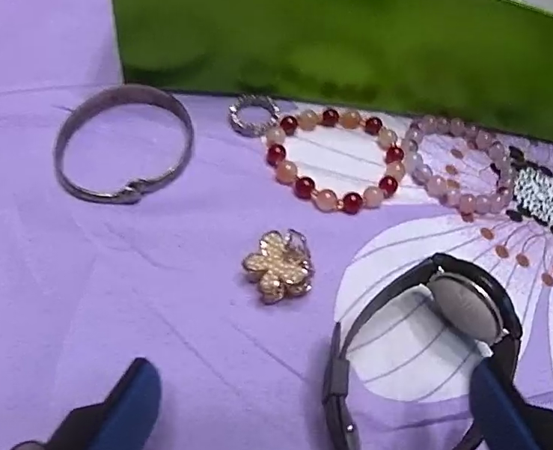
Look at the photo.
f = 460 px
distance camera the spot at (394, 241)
0.172 meters
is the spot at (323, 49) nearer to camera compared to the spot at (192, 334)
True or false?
false
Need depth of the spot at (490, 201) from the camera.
0.183 meters
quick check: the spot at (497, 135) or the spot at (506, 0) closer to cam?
the spot at (506, 0)
